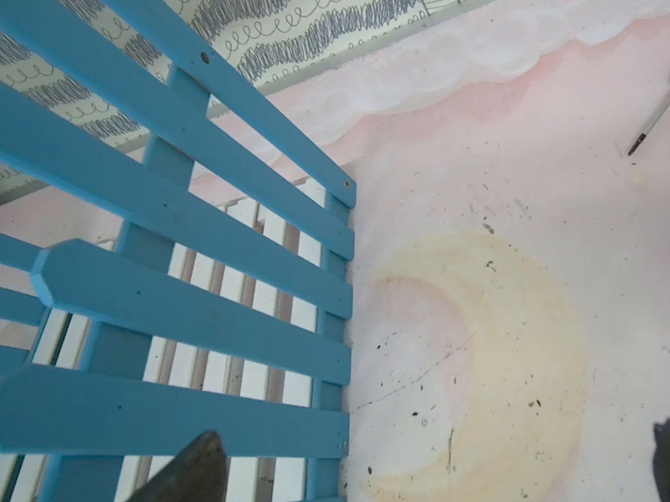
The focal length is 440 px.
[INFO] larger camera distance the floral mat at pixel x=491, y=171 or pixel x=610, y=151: The floral mat at pixel x=491, y=171.
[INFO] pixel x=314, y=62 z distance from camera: 43.9 centimeters.
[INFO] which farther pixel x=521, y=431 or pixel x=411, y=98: Pixel x=411, y=98.
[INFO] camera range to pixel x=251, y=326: 22.1 centimeters.
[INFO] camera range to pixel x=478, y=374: 23.4 centimeters.
